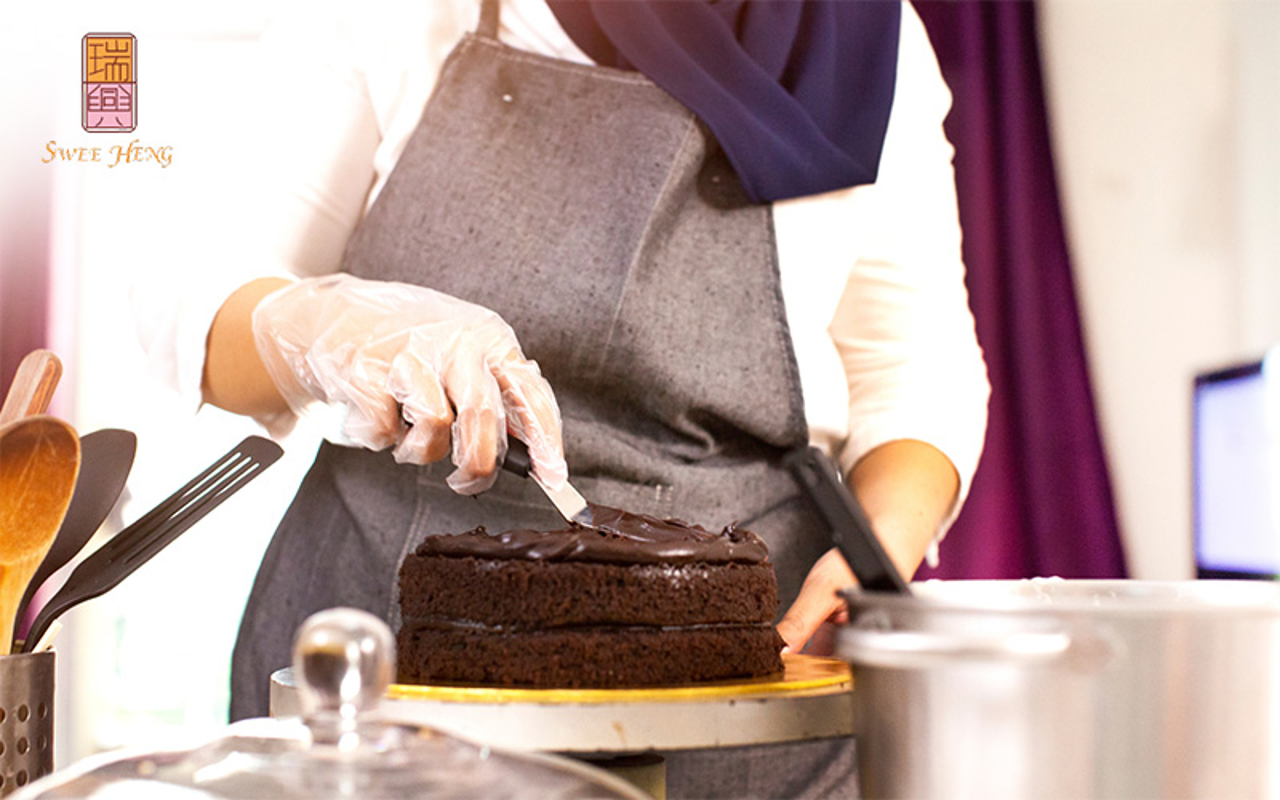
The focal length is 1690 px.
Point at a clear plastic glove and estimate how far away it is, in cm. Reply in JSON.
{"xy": [410, 375], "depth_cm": 97.3}
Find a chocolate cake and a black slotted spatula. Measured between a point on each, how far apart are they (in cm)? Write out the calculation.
Chocolate cake: pixel (589, 605), depth ≈ 83.2 cm
Black slotted spatula: pixel (157, 530), depth ≈ 80.7 cm
Offset across the image ≈ 20.9 cm
Depth offset = 83.2 - 80.7 = 2.5 cm
Distance = √(offset across the image² + depth offset²) = √(20.9² + 2.5²) = 21.0 cm
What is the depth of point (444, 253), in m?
1.158
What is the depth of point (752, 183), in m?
1.176
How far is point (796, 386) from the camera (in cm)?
118.4
